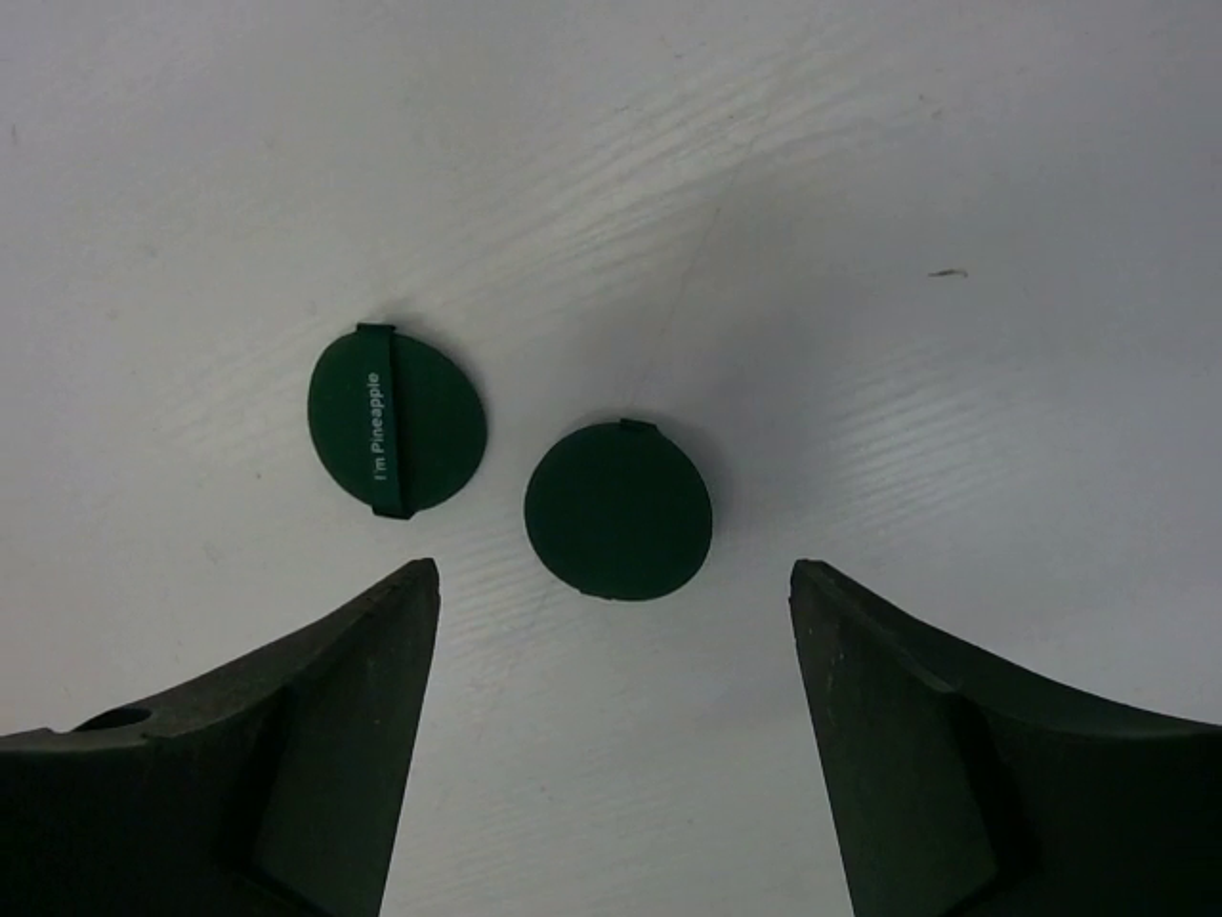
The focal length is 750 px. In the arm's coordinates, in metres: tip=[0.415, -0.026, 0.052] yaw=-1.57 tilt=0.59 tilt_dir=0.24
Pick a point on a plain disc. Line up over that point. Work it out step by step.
Plain disc: at (619, 512)
Where the gripper would land: (644, 495)
Error right in the picture ≈ -0.007 m
Error up in the picture ≈ -0.005 m
Picture right, in the arm's axes = (cos(yaw), sin(yaw)) = (cos(-1.57), sin(-1.57)) = (0.001, -1.000)
Picture up, in the arm's axes = (-sin(yaw), cos(yaw)) = (1.000, 0.001)
Move = error right × picture right + error up × picture up = -0.007 × (0.001, -1.000) + (-0.005) × (1.000, 0.001) = (-0.005, 0.007) m
Goal = tip + move = (0.415, -0.026) + (-0.005, 0.007) = (0.410, -0.019) m
Distance to move = √((-0.005)² + 0.007²) = 0.009 m
Lined up already (within 0.02 m)? 0.009 < 0.02, so yes
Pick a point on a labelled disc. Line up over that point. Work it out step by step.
Labelled disc: at (400, 421)
Where the gripper would land: (644, 495)
Error right in the picture ≈ -0.067 m
Error up in the picture ≈ 0.020 m
Picture right, in the arm's axes = (cos(yaw), sin(yaw)) = (cos(-1.57), sin(-1.57)) = (0.001, -1.000)
Picture up, in the arm's axes = (-sin(yaw), cos(yaw)) = (1.000, 0.001)
Move = error right × picture right + error up × picture up = -0.067 × (0.001, -1.000) + 0.020 × (1.000, 0.001) = (0.020, 0.067) m
Goal = tip + move = (0.415, -0.026) + (0.020, 0.067) = (0.435, 0.041) m
Distance to move = √(0.020² + 0.067²) = 0.070 m
Lined up already (within 0.02 m)? 0.070 ≥ 0.02, so no
